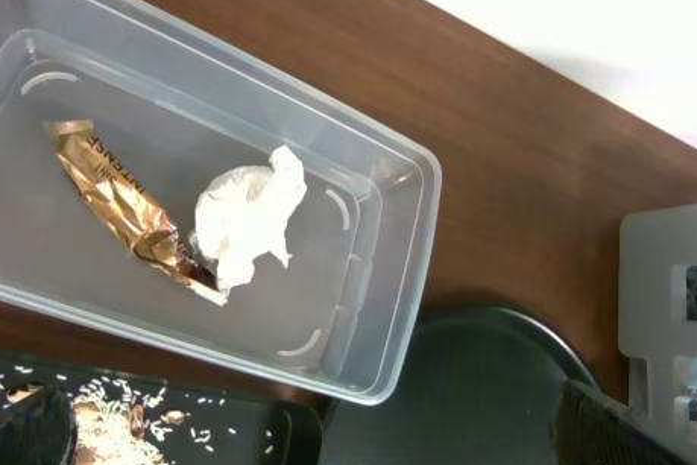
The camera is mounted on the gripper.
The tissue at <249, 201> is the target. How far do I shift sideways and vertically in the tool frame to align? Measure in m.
left by 0.049 m, down by 0.065 m
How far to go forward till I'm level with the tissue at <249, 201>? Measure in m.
around 0.264 m
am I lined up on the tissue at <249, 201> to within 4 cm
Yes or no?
no
